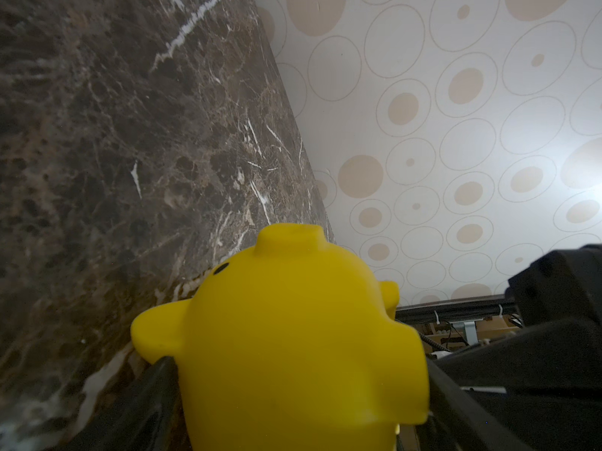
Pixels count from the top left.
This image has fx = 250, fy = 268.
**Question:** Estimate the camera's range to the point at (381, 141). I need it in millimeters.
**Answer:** 563

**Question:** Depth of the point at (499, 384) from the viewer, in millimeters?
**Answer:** 93

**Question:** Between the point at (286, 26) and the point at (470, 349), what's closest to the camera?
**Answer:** point at (470, 349)

